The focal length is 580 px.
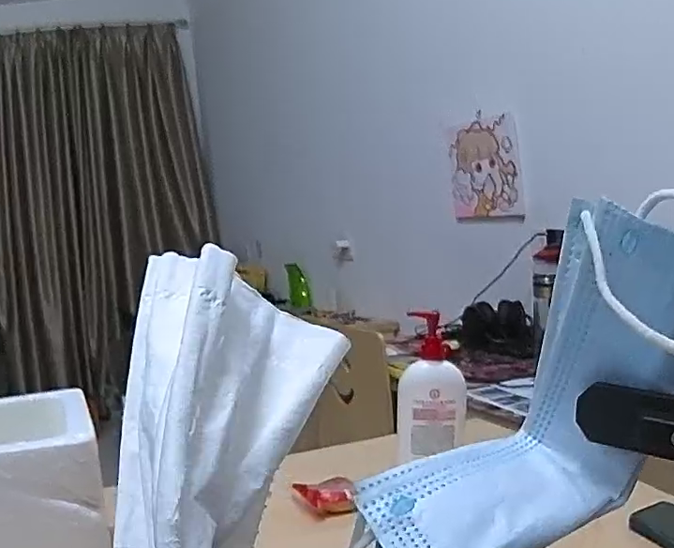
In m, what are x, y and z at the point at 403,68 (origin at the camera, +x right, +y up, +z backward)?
(0.269, 0.735, -1.973)

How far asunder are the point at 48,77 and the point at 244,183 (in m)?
1.524

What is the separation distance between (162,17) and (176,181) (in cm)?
128.5

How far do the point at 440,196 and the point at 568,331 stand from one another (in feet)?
5.768

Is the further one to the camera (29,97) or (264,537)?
(29,97)

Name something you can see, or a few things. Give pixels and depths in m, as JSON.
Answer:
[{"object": "blue mask", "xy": [548, 445], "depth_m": 0.190}, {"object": "white tissue", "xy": [211, 407], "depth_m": 0.118}]

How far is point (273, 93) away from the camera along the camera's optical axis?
2.915m

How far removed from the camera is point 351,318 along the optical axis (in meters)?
2.219

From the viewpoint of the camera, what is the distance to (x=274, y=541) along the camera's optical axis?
1.624ft

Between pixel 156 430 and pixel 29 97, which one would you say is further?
pixel 29 97

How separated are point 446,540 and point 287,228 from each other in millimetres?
2798

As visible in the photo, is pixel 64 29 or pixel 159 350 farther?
pixel 64 29

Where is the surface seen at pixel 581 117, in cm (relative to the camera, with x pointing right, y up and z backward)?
(64.4, 42.6, -136.9)

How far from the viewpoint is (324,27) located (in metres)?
2.389

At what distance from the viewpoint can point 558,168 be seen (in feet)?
4.796

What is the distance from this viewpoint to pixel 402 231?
6.848 ft

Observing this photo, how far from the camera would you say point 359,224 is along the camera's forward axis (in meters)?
2.337

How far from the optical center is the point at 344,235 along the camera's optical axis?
96.75 inches
